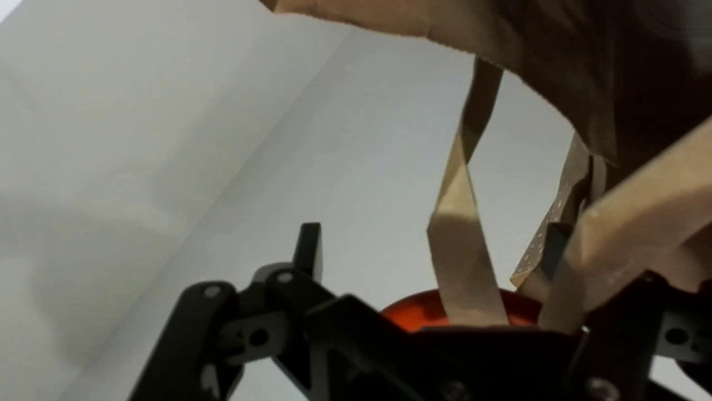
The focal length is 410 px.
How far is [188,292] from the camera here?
10.7 cm

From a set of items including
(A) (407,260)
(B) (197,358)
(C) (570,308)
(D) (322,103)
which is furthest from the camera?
(D) (322,103)

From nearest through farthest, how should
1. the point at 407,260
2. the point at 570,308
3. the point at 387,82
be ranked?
the point at 570,308 → the point at 407,260 → the point at 387,82

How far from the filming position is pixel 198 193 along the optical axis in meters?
1.066

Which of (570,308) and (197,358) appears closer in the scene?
(197,358)

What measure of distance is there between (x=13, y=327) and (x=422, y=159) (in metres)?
0.984

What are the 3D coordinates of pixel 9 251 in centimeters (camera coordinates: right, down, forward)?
(-76.3, 10.9, 89.3)

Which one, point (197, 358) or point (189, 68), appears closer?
point (197, 358)

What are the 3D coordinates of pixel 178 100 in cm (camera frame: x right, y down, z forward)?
(-44.5, -25.0, 101.0)

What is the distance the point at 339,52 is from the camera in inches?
46.07

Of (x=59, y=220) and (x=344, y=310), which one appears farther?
(x=59, y=220)

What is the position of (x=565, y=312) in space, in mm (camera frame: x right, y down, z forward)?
(60, 32, 118)

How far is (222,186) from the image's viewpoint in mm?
1094

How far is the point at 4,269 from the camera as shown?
0.895m

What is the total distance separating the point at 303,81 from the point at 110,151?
0.529 metres

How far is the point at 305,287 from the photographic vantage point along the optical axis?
4.38 inches

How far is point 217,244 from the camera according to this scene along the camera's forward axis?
94.2 centimetres

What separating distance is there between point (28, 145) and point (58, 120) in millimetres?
78

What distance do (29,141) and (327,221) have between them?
2.255 feet

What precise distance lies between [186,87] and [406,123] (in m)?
0.596

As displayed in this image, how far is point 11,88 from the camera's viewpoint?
0.852 m

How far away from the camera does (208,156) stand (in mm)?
1066

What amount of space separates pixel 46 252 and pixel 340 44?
91.2 cm
